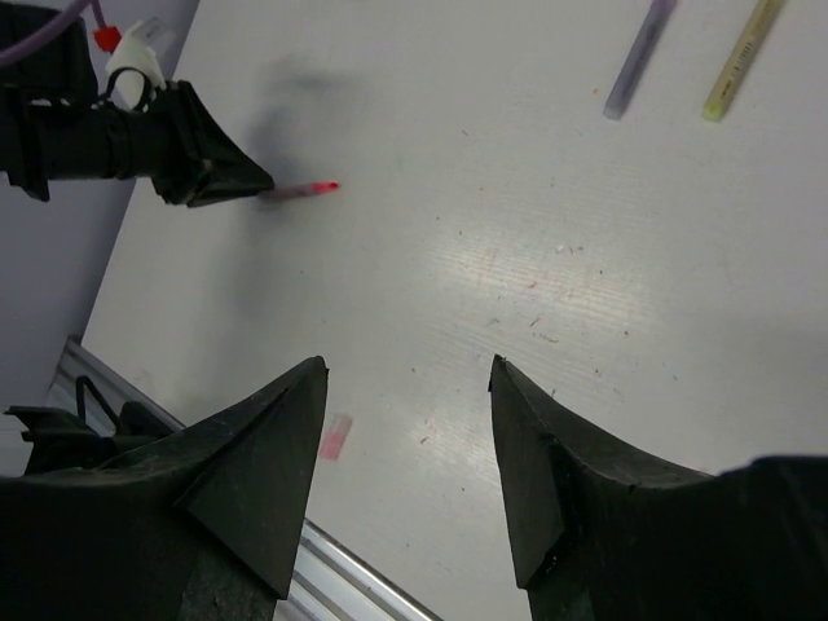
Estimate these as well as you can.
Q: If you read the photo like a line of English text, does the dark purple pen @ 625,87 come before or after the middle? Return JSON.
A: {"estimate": "after"}
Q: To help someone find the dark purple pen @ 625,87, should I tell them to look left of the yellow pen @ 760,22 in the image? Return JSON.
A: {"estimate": "yes"}
